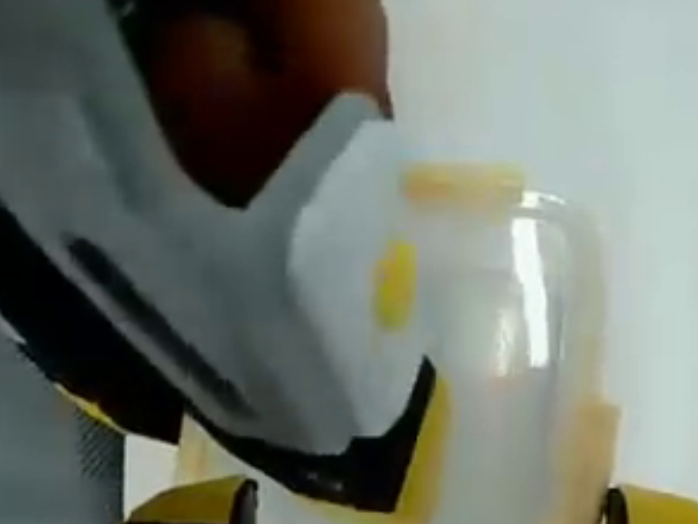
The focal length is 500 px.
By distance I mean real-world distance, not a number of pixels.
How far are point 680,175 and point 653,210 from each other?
23 mm

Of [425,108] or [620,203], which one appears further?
[425,108]

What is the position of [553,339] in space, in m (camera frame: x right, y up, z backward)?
(0.080, -0.032, -0.185)

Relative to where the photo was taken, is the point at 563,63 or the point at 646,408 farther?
the point at 563,63

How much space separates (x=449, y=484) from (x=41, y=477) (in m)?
0.207

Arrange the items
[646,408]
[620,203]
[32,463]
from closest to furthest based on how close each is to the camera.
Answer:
[646,408] → [620,203] → [32,463]

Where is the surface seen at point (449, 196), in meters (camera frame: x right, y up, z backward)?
(0.043, 0.028, -0.213)

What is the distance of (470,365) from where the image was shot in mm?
193

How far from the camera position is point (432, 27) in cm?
24.0

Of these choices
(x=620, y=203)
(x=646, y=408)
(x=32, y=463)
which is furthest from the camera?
(x=32, y=463)

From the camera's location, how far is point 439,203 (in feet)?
0.702

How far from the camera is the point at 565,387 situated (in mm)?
179

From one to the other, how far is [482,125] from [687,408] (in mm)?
154

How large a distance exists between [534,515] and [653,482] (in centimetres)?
5.0

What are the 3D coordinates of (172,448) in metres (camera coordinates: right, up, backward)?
(-0.088, -0.090, -0.223)

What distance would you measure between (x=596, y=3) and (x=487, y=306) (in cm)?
17.3

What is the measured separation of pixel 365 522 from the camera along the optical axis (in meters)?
0.188

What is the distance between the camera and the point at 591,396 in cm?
17.5

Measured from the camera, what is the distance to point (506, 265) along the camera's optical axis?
0.199m

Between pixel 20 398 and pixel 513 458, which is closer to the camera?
pixel 513 458

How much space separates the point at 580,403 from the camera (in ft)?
0.576

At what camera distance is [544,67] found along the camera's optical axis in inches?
8.49

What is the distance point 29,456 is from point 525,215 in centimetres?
27.3
